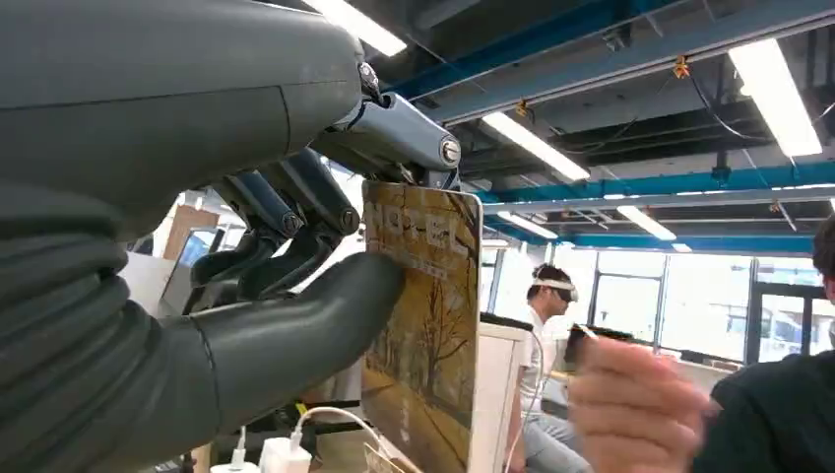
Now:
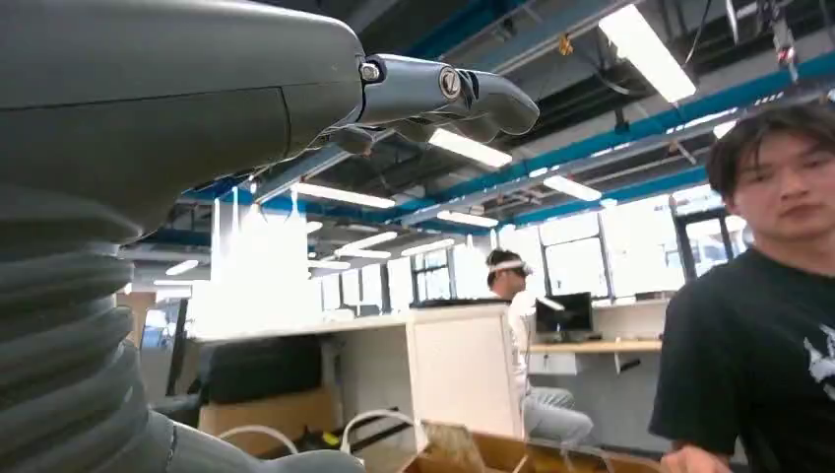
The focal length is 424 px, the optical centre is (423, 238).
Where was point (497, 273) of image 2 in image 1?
[541, 288]
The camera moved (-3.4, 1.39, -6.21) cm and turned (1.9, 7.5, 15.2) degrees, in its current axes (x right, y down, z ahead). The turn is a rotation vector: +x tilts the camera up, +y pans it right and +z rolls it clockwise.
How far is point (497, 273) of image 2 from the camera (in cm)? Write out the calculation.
In image 1: (541, 288)
Lens distortion: small
Corrected for the turn = (541, 288) rotated by (-1.9, -7.5, -15.2) degrees = (494, 276)
Disparity in x = 494 − 497 = -3 px, too small to triangulate
Depth by eye ≈ 204.2 cm
